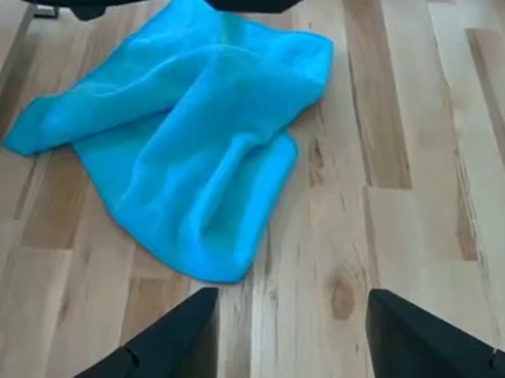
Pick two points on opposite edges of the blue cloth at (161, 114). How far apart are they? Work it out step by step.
Physical size: about 19.6 cm
Edge pixels: (80, 80), (289, 170)
Size in the image = sqrt((289 - 80)^2 + (170 - 80)^2) = 228 px
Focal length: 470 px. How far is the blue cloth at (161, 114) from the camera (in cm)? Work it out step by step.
Distance from the camera = focal length * physical size / size in the image = 470 * 19.6 / 228 = 40.4 cm
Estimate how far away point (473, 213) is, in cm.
39.6
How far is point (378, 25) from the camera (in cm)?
50.4
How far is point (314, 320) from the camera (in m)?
0.338
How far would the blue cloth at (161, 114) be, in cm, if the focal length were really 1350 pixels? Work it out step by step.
Distance from the camera = focal length * physical size / size in the image = 1350 * 19.6 / 228 = 116.1 cm
